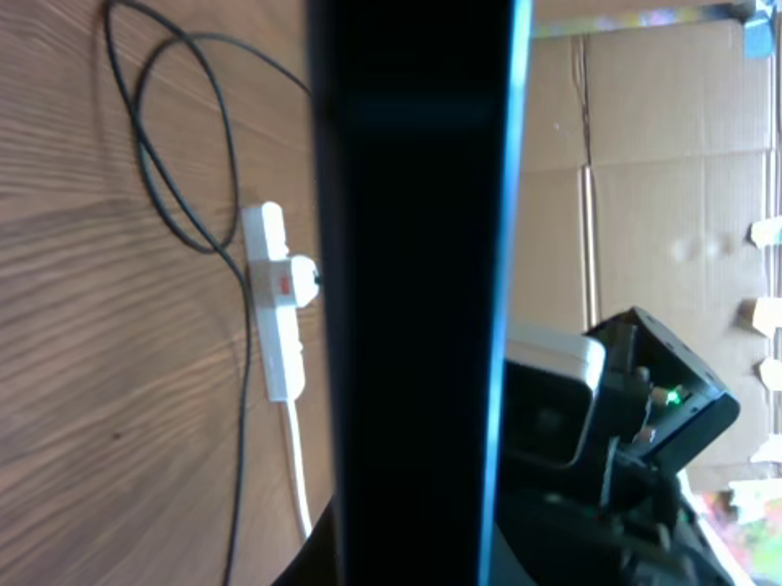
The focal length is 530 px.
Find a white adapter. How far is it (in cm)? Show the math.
Pixel: (282, 275)
Opposite edges: (273, 203), (301, 393)
Size in the image = sqrt((301 - 273)^2 + (393 - 203)^2) = 192 px
True size ≈ 20.6 cm
Depth = focal length * true size / size in the image = 530 * 20.6 / 192 = 56.9 cm
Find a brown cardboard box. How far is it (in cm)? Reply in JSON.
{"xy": [711, 124], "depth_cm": 85.5}
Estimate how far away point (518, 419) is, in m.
0.18
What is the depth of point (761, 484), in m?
0.96
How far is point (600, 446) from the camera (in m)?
0.19
